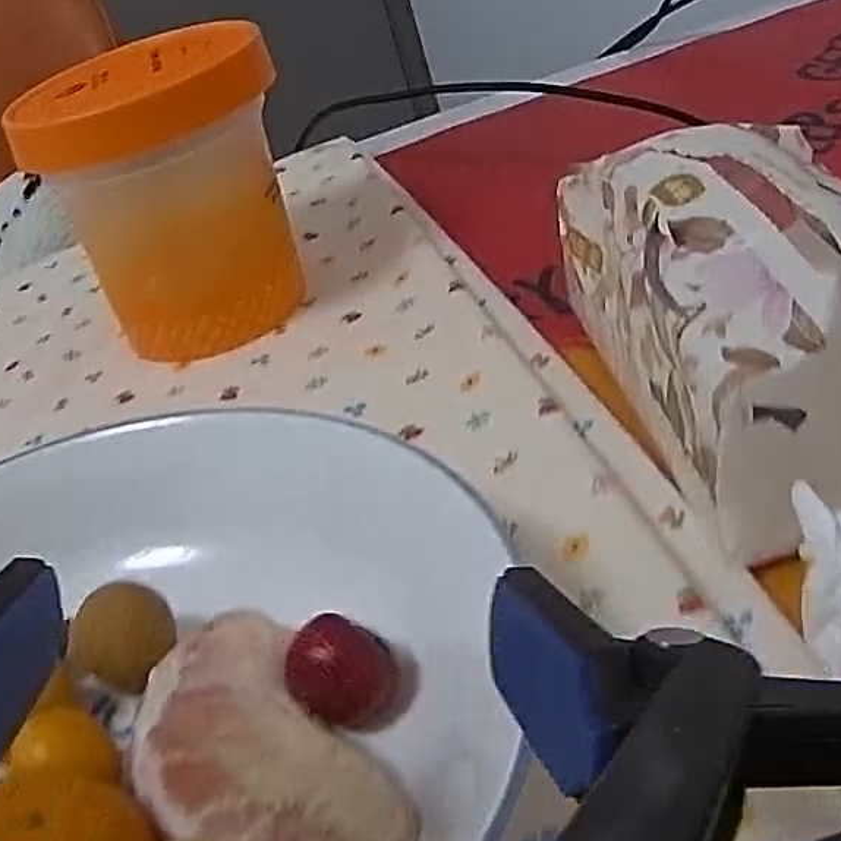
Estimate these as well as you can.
(1) For this photo, is the citrus segment or the plate closer to the camera? Use a full sentence.
Solution: Comparing how far the citrus segment and the plate are from the camera, the nearer is the citrus segment.
(2) Give me the width of the red fruit, please. Use a full sentence.
Solution: Width-wise, the red fruit comes in at 24 millimetres.
(3) What is the distance between the camera and the red fruit? Use a full sentence.
Solution: The distance from the camera to the red fruit is 210 millimetres.
